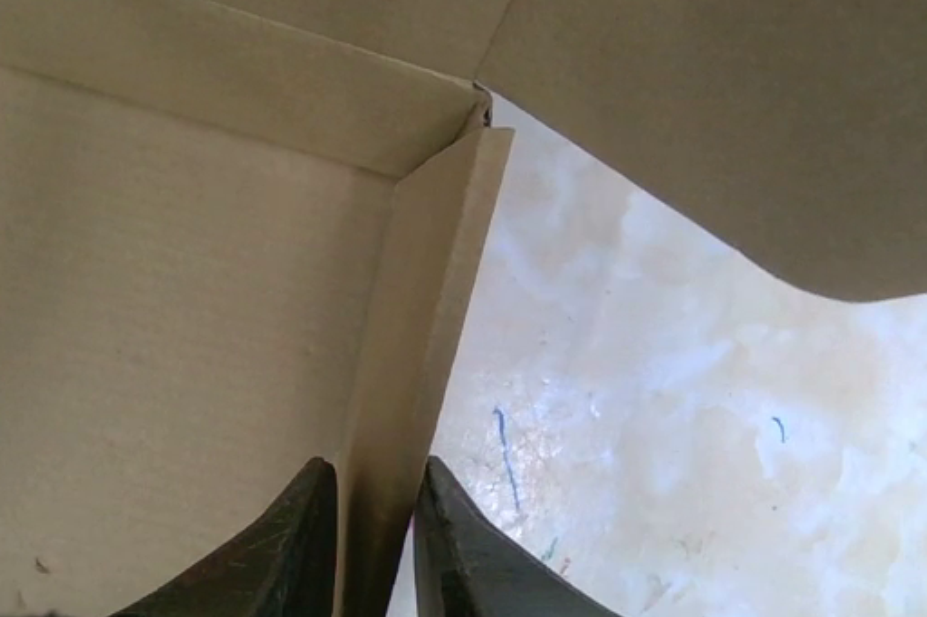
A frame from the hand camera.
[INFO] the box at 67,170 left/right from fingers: 2.6 inches to the left.
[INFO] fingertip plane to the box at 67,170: 2.3 inches.
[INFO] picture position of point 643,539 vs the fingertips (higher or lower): Lower.
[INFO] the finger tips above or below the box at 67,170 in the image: Below.
